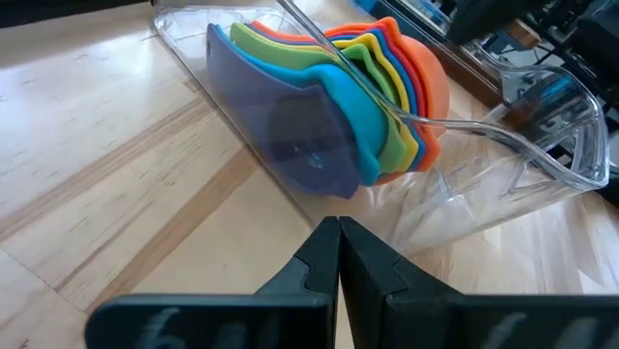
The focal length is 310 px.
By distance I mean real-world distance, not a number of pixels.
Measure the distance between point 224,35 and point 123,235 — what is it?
0.114 m

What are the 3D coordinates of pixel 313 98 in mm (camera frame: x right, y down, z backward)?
(2, -34, -142)

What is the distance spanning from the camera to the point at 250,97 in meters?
0.169

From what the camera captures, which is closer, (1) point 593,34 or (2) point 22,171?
(2) point 22,171

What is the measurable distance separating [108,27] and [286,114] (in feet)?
0.428

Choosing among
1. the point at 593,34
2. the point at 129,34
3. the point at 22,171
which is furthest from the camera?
the point at 593,34

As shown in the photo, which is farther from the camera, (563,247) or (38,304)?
(563,247)

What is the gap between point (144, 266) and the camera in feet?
0.405

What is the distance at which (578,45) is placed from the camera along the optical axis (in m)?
0.371

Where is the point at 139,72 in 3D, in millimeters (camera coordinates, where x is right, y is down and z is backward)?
(-98, -59, -181)

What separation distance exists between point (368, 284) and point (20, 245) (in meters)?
0.121

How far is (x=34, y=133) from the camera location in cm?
13.4

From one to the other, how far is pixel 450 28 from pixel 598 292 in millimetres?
265

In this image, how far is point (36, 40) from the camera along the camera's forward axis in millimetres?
162

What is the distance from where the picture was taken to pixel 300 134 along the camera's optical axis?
15.6 cm

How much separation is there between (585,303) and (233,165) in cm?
15.7

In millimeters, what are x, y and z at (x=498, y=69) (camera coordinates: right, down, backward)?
(275, -153, -451)

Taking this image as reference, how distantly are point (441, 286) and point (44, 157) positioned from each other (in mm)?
156

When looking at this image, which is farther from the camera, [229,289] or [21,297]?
[229,289]

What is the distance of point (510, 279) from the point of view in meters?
0.225

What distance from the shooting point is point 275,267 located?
5.84 inches

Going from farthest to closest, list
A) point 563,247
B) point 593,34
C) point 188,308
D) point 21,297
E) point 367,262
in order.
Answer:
point 593,34 → point 563,247 → point 21,297 → point 367,262 → point 188,308

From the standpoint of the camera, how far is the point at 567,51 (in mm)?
385
